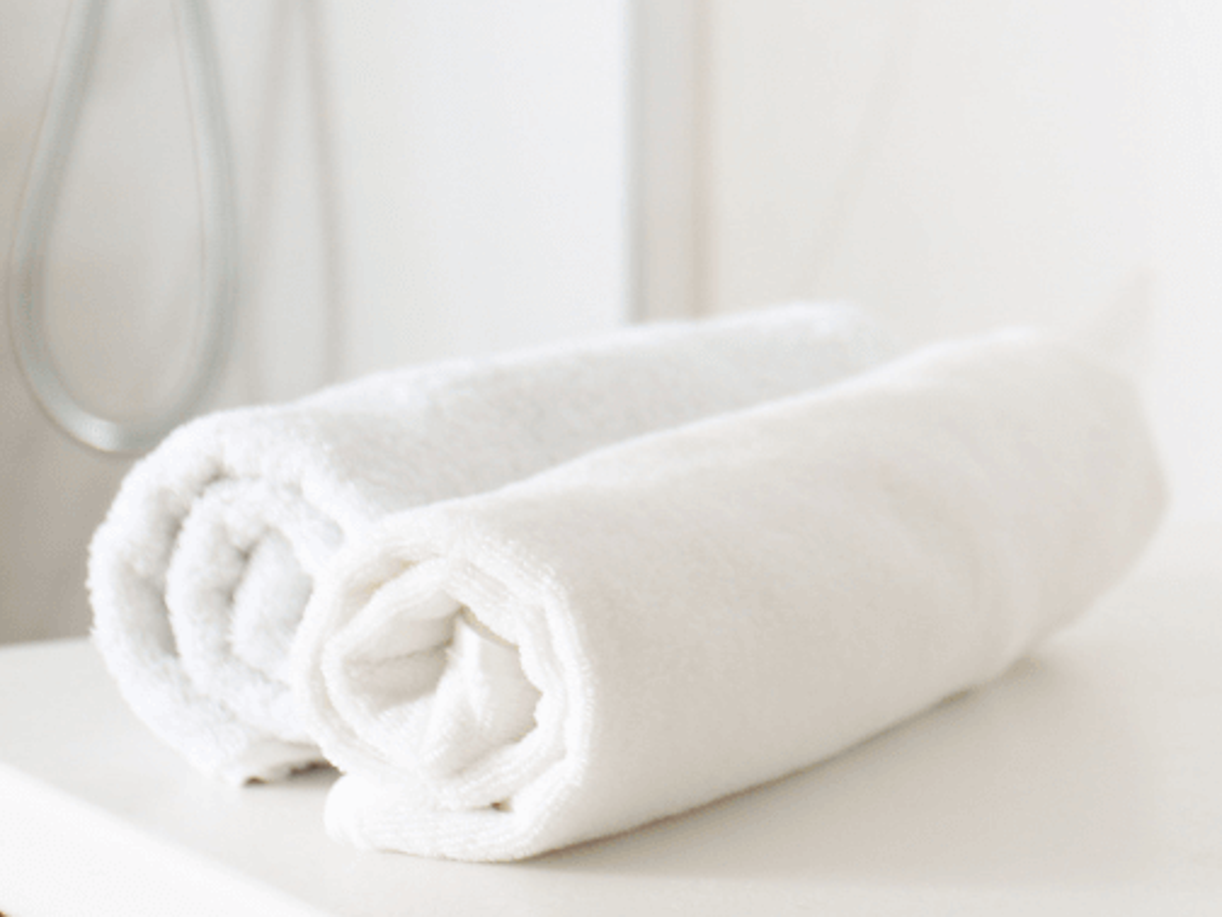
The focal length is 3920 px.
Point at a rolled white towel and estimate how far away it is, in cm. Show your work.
Pixel: (718, 600)
Edges: (323, 745), (1150, 442)
Apparent span = sqrt((1150 - 323)^2 + (745 - 442)^2) = 881 px
True span: about 24.6 cm
Depth = focal length * true span / apparent span = 3920 * 24.6 / 881 = 109.5 cm
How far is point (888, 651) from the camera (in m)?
1.141
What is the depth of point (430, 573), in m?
1.053
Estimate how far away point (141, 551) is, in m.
1.142
